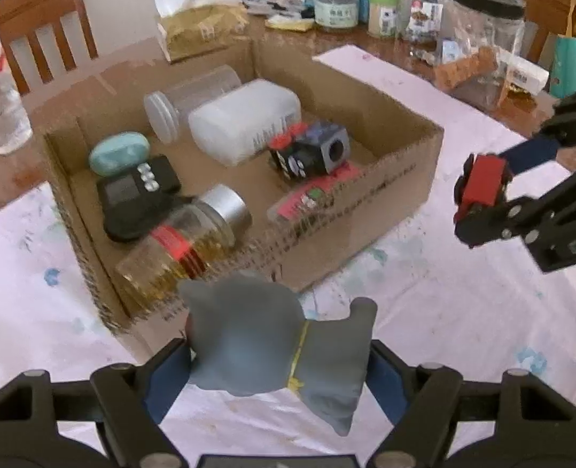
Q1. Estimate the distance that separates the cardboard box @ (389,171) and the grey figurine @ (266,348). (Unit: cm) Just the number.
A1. 15.6

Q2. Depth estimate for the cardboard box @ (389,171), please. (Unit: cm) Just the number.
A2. 24.3

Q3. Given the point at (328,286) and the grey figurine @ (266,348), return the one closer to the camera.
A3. grey figurine @ (266,348)

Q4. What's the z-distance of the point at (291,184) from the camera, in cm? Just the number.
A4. 31.6

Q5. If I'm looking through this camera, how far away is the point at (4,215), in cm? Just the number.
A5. 33.1

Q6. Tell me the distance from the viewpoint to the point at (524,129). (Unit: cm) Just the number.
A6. 40.7

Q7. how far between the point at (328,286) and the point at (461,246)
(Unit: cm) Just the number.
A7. 11.5

